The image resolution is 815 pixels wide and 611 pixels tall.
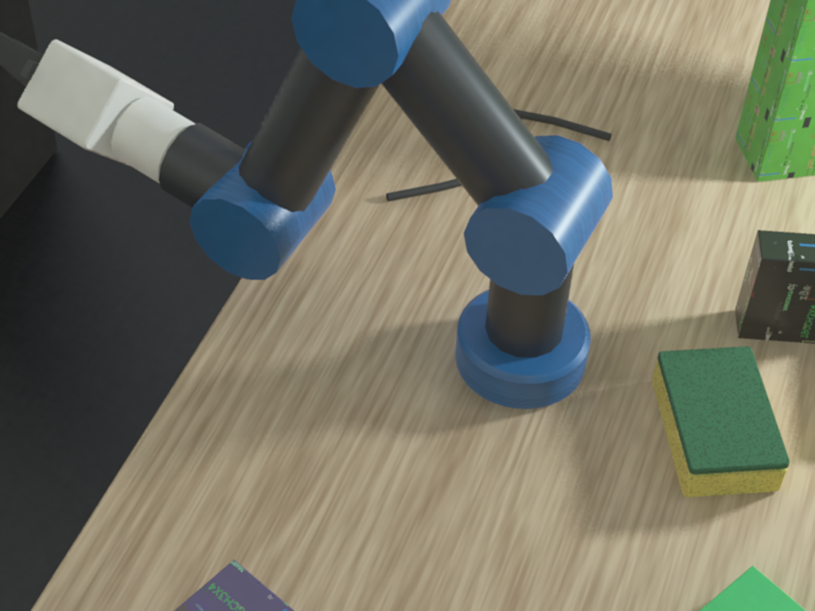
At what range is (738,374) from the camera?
0.99 meters

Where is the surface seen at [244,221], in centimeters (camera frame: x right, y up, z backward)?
(-10.6, 5.5, -95.6)

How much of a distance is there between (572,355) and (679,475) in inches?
4.20

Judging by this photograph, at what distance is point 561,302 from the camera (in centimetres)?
96.0

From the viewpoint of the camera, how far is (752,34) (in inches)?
50.99

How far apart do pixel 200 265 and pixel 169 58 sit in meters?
0.48

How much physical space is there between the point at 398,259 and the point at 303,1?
0.29 metres

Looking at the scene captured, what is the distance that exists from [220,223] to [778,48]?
442 millimetres

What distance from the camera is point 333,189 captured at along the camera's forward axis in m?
1.01

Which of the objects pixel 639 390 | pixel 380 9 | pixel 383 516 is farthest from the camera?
pixel 639 390

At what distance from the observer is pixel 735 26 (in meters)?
1.30

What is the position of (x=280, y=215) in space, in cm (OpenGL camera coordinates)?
(-8.3, 5.9, -96.1)

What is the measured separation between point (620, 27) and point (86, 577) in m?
0.69

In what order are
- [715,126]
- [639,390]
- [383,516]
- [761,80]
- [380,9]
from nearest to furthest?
[380,9] < [383,516] < [639,390] < [761,80] < [715,126]

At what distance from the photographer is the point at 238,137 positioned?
228.8cm

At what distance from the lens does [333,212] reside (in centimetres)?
112.8

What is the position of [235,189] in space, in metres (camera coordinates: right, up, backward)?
(-0.112, 0.076, -0.958)

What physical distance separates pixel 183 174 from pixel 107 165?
128.9 cm

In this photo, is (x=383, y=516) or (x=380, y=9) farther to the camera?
(x=383, y=516)

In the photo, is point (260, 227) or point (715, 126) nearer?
point (260, 227)

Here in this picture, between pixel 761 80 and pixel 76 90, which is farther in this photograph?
pixel 761 80

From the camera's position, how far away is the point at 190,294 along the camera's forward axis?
2060 mm

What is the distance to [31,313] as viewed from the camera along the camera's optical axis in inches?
79.86
